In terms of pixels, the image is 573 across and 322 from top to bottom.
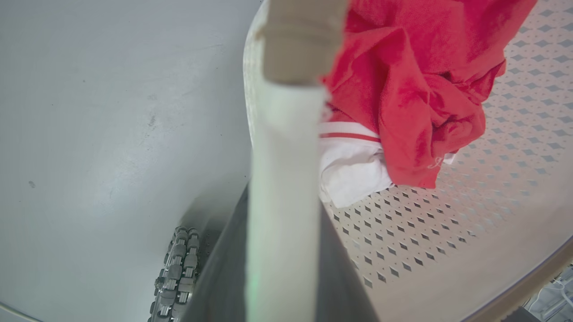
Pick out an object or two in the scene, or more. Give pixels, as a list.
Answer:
- white loop handle (286, 148)

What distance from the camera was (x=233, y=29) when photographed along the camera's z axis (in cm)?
34.4

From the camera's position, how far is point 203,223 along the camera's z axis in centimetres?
50.4

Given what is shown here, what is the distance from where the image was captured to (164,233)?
481 millimetres
